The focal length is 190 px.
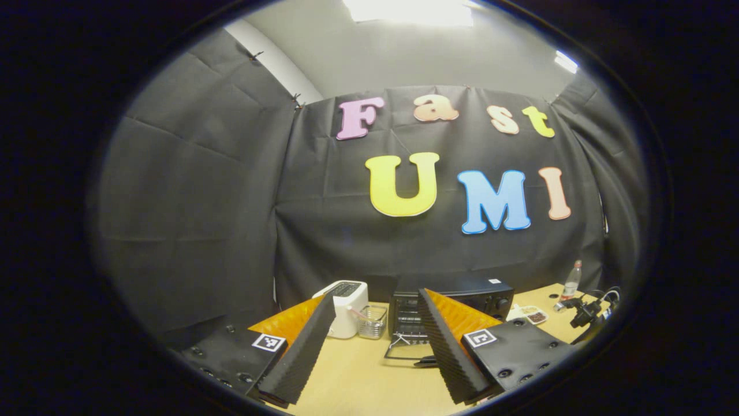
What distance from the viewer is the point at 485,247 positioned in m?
0.678

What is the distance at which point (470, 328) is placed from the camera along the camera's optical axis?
2.87 inches

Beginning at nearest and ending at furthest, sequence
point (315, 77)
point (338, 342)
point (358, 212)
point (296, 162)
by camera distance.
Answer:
point (338, 342) → point (358, 212) → point (296, 162) → point (315, 77)

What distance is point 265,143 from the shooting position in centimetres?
84.2

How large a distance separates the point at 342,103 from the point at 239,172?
2.808ft

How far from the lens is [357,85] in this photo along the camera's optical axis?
200.2cm

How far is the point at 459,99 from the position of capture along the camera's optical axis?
0.857m

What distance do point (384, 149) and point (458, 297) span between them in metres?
0.802

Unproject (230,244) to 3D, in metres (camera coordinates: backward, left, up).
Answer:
(-0.589, 0.569, -0.146)

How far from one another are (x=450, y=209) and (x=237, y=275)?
3.178 ft

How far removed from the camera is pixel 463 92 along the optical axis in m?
0.863

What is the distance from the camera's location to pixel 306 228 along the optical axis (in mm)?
875

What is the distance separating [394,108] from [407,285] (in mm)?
1053

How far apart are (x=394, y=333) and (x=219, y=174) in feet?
3.042

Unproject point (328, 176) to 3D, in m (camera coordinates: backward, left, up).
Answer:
(-0.921, 0.215, 0.212)

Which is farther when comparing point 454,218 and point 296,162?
point 296,162

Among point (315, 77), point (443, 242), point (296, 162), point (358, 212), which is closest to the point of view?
point (443, 242)

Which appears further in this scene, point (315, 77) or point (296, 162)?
point (315, 77)

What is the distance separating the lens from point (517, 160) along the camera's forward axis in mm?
698

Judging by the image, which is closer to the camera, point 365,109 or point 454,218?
point 454,218

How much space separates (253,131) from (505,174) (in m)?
1.310

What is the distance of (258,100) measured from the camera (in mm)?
757

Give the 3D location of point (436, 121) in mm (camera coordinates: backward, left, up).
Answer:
(-855, -368, 568)
